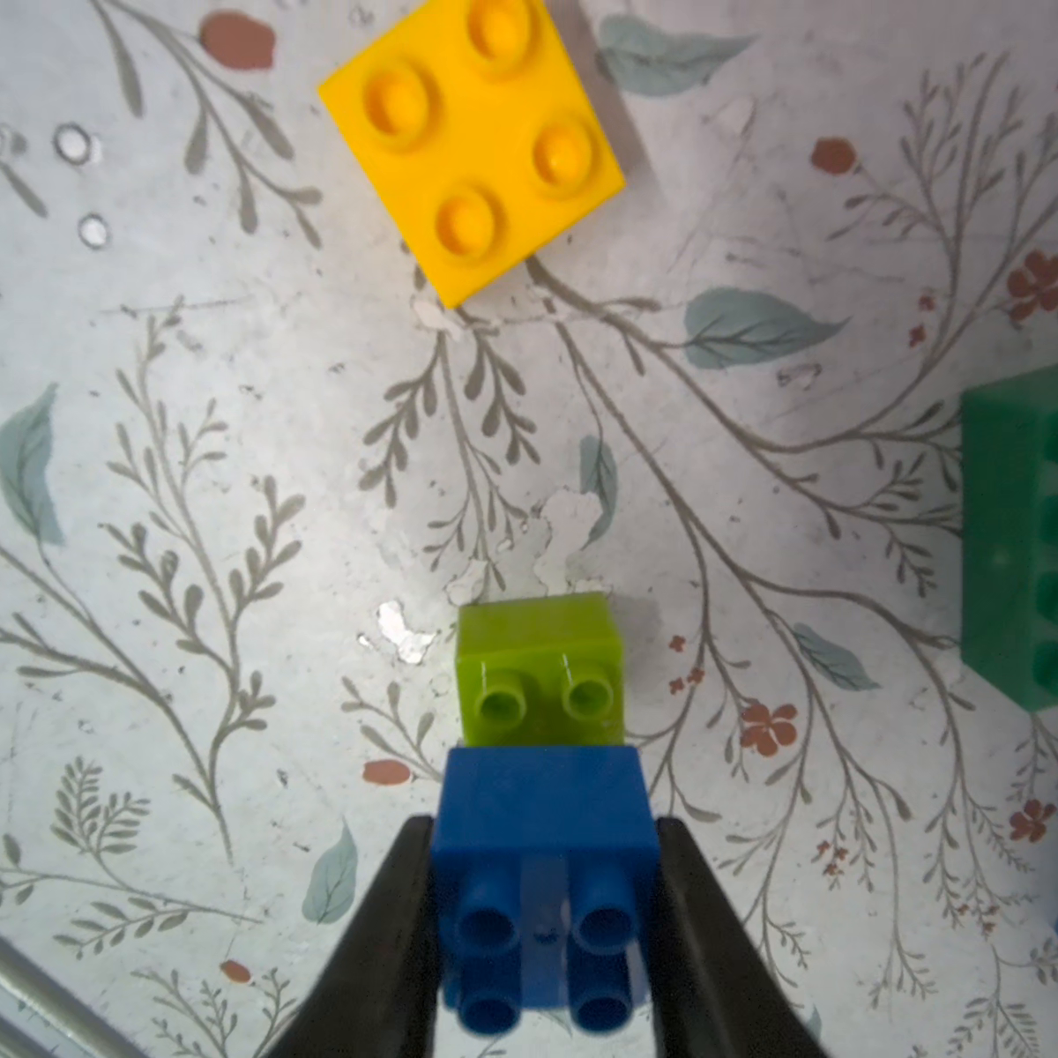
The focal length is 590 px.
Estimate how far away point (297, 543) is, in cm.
11.9
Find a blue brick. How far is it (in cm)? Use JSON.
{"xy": [547, 853], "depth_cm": 7.7}
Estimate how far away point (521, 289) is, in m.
0.11
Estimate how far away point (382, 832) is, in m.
0.14
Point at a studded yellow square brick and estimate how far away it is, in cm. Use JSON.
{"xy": [458, 104], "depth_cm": 8.4}
